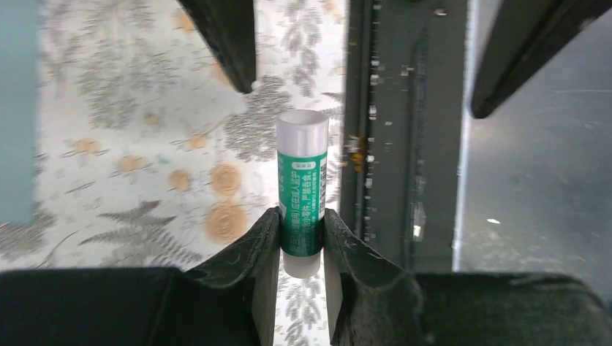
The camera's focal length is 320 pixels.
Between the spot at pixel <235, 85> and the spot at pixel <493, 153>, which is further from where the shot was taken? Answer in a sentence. Of the spot at pixel <493, 153> and the spot at pixel <235, 85>, the more remote from the camera is the spot at pixel <493, 153>.
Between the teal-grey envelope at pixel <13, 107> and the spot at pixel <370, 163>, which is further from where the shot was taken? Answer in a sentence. Of the spot at pixel <370, 163> and the teal-grey envelope at pixel <13, 107>, the more remote from the camera is the spot at pixel <370, 163>.
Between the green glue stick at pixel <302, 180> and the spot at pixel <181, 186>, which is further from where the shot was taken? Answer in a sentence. Of the spot at pixel <181, 186> and the green glue stick at pixel <302, 180>, the more remote from the camera is the spot at pixel <181, 186>.
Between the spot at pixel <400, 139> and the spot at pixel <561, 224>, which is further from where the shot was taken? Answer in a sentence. Of the spot at pixel <561, 224> and the spot at pixel <400, 139>, the more remote from the camera is the spot at pixel <561, 224>.
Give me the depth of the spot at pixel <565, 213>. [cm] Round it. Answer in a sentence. The spot at pixel <565, 213> is at a depth of 43 centimeters.
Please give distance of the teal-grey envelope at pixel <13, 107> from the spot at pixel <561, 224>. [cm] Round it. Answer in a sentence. In the real scene, the teal-grey envelope at pixel <13, 107> and the spot at pixel <561, 224> are separated by 62 centimeters, point to point.
